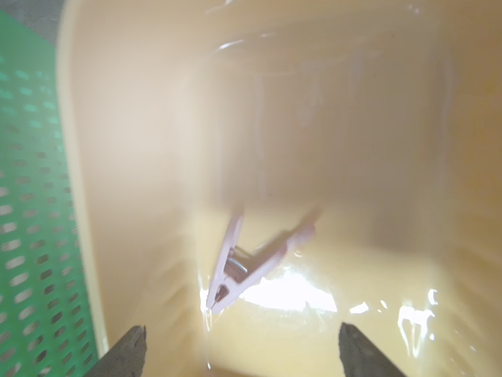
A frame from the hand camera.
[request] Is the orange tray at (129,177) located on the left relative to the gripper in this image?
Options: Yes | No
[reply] Yes
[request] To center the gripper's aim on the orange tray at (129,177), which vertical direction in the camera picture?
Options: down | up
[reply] up
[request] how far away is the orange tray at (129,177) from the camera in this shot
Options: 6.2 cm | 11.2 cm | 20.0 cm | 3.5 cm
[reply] 11.2 cm
